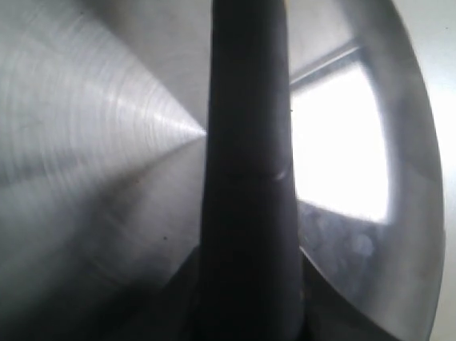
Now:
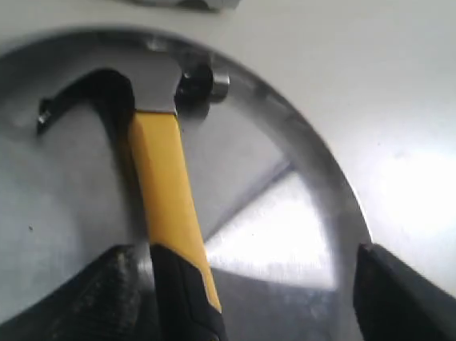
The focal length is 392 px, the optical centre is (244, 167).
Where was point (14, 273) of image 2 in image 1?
out of view
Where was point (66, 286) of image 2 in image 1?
on the gripper
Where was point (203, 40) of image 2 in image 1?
out of view
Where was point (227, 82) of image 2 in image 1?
out of view
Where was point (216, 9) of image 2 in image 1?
out of view
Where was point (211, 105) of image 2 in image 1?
out of view
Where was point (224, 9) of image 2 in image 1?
out of view
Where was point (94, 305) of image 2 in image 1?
on the gripper
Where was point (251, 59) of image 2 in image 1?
out of view
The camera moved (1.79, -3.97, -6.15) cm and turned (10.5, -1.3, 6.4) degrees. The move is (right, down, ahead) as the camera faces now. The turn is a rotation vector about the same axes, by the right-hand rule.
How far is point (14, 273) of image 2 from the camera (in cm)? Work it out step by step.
In image 1: out of view, so can't triangulate
Depth by eye ≈ 16.6 cm
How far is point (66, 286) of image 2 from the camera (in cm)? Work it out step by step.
In image 1: it moves with the camera, so can't triangulate
Depth by eye ≈ 9.0 cm
